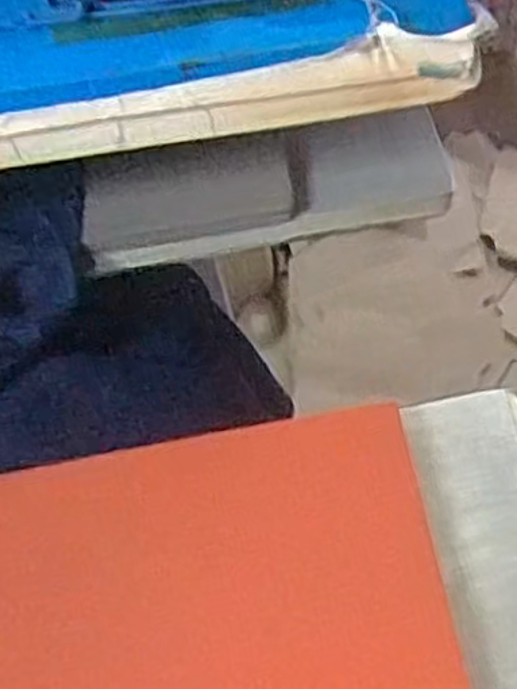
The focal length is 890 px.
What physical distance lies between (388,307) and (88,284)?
991 millimetres

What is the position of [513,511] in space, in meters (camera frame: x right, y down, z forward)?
(0.128, 0.083, 0.436)

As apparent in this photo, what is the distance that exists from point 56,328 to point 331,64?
226mm

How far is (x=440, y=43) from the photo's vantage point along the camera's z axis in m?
0.45

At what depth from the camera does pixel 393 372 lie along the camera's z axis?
1.49 m

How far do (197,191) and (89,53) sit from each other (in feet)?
0.41

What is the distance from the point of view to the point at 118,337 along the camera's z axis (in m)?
0.58

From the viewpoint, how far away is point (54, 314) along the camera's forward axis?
1.807 ft

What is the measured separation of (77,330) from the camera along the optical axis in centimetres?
56.1

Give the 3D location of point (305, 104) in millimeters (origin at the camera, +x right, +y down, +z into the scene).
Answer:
(27, -132, 482)

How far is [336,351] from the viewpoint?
4.923 ft

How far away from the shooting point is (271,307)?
152.5cm

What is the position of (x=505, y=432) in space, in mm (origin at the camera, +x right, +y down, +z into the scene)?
(133, 47, 466)

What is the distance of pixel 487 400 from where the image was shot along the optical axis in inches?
18.84

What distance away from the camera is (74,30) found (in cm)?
47.7
